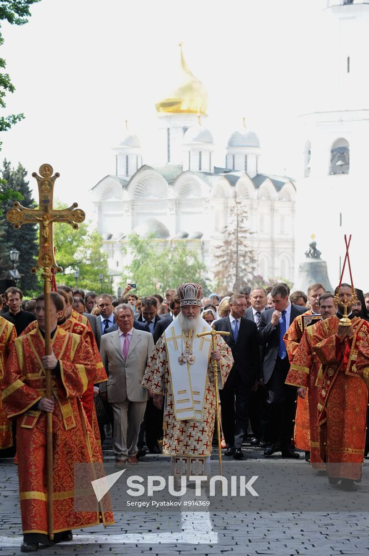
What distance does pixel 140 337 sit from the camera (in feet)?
36.6

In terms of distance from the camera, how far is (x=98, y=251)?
7106cm

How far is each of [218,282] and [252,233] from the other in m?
6.11

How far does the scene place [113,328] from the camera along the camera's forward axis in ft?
39.0

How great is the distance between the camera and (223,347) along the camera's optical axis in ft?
31.1

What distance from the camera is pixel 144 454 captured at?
458 inches

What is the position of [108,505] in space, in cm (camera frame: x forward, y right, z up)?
(744, -50, -150)

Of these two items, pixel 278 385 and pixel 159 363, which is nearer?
pixel 159 363

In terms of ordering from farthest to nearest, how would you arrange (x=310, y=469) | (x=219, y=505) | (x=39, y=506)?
(x=310, y=469) → (x=219, y=505) → (x=39, y=506)

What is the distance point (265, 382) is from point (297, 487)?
2491 millimetres

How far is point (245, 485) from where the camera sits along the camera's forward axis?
31.8 ft

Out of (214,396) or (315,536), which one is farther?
(214,396)

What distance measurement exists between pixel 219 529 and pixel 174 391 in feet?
5.71

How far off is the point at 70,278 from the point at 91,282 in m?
4.04

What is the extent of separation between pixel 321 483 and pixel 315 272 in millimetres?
33817

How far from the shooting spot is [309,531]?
770cm

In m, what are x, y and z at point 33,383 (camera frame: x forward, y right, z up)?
(7.46, -1.00, -0.70)

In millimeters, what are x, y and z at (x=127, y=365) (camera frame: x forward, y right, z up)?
(11102, -560, -856)

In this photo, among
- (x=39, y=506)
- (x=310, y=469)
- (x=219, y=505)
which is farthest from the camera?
(x=310, y=469)

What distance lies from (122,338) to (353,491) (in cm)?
294

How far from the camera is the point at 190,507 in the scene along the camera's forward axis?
8.64m

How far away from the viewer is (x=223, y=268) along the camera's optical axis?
75750mm

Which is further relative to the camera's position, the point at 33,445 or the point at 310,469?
the point at 310,469
